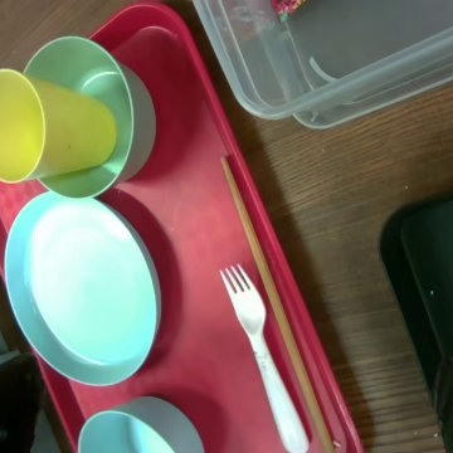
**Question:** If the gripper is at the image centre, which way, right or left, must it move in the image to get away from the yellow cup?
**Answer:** right

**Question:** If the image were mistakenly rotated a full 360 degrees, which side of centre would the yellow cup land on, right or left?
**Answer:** left

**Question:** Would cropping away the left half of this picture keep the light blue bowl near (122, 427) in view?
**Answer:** no

